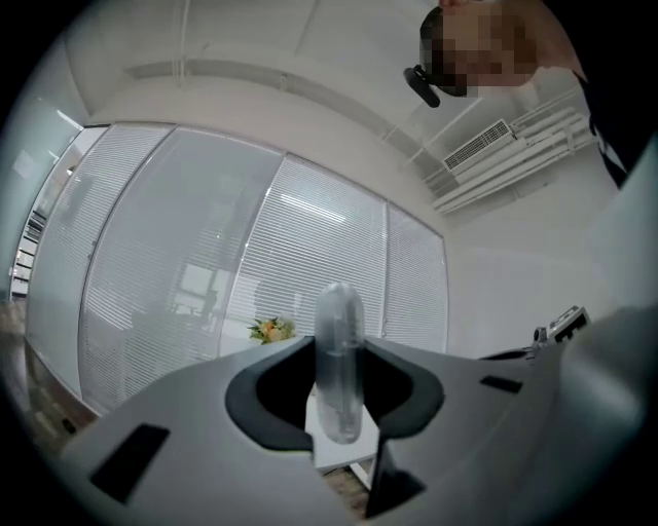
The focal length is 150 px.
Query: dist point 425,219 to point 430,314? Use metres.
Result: 1.13
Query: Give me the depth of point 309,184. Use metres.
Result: 1.15
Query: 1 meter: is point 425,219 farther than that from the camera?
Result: yes
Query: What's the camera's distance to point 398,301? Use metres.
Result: 1.24
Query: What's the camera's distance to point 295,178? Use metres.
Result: 1.11
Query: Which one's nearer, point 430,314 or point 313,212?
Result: point 313,212
